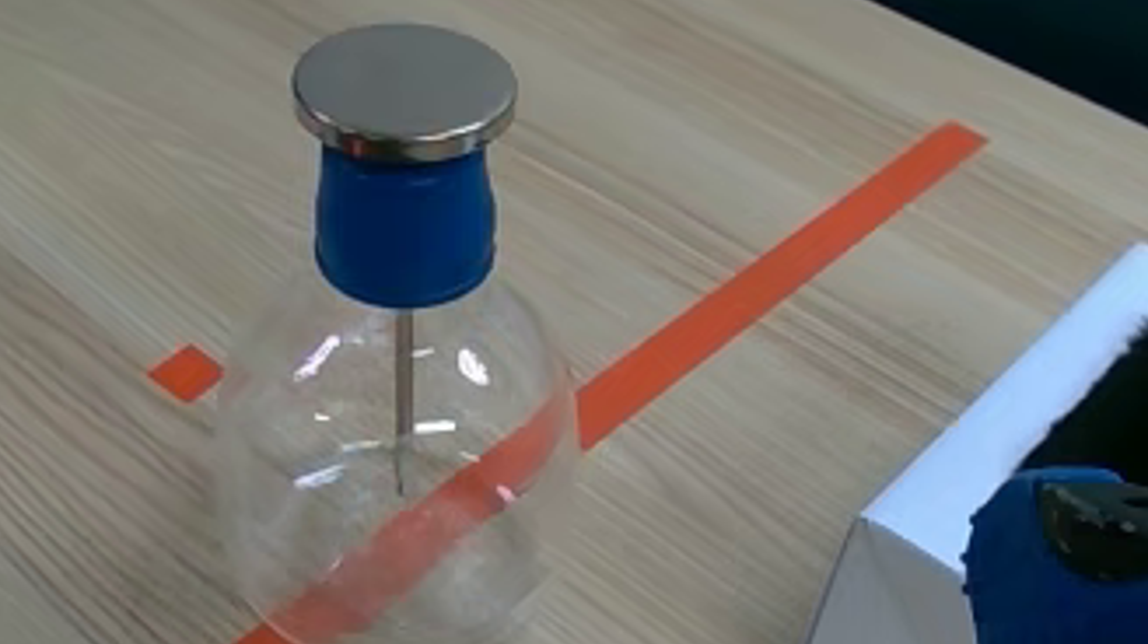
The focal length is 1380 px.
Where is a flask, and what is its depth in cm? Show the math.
Position in the image: (397, 439)
Opposite edges: (232, 351), (554, 351)
Span in the image = 554 − 232 = 322 px
Physical span ≈ 8.1 cm
Depth = focal length × physical span / span in the image = 1380 × 8.1 / 322 = 34.7 cm
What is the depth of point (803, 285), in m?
0.500
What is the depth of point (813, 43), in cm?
61.7
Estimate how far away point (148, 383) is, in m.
0.440
